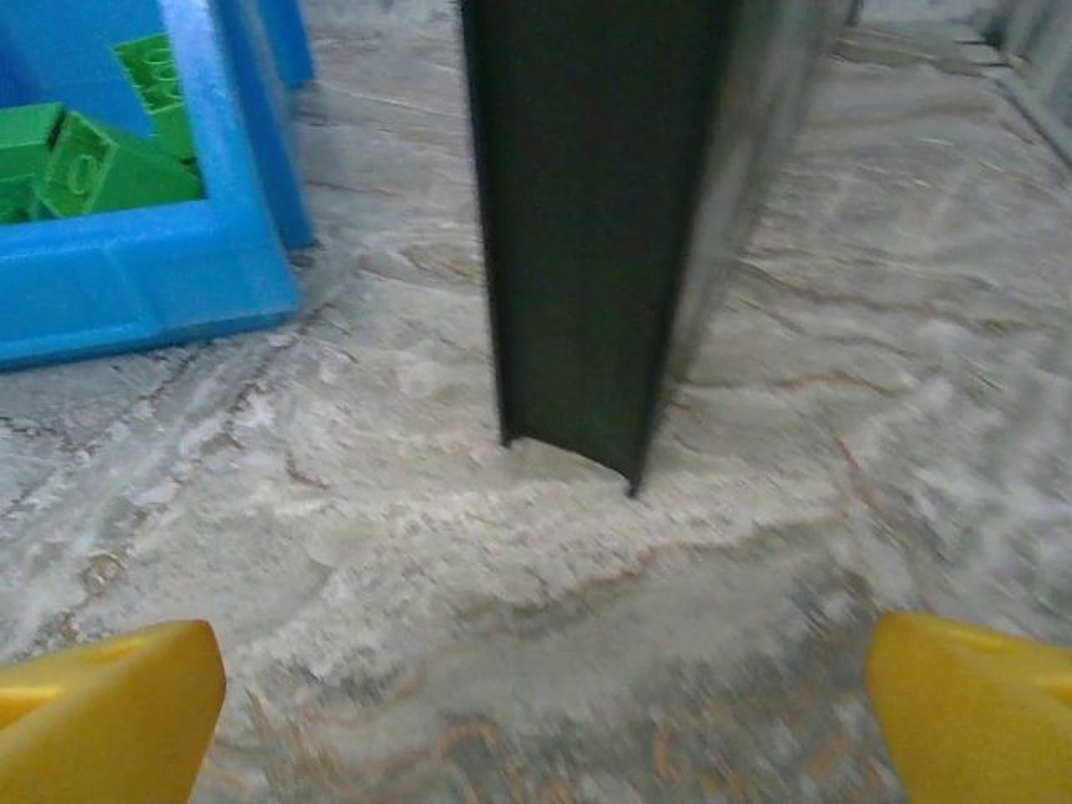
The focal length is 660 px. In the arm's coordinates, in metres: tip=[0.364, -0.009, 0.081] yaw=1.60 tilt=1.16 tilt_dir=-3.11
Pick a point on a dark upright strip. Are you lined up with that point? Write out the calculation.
Dark upright strip: pixel (605, 218)
Going straight down, the gripper lands at: (549, 759)
Error right in the picture ≈ 0.013 m
Error up in the picture ≈ 0.073 m
Picture right, in the arm's axes = (cos(yaw), sin(yaw)) = (cos(1.60), sin(1.60)) = (-0.029, 1.000)
Picture up, in the arm's axes = (-sin(yaw), cos(yaw)) = (-1.000, -0.029)
Move = error right × picture right + error up × picture up = 0.013 × (-0.029, 1.000) + 0.073 × (-1.000, -0.029) = (-0.073, 0.011) m
Target = tip + move = (0.364, -0.009) + (-0.073, 0.011) = (0.291, 0.002) m
Length of the move = √((-0.073)² + 0.011²) = 0.074 m
Lined up (within 0.02 m)? 0.074 ≥ 0.02, so no
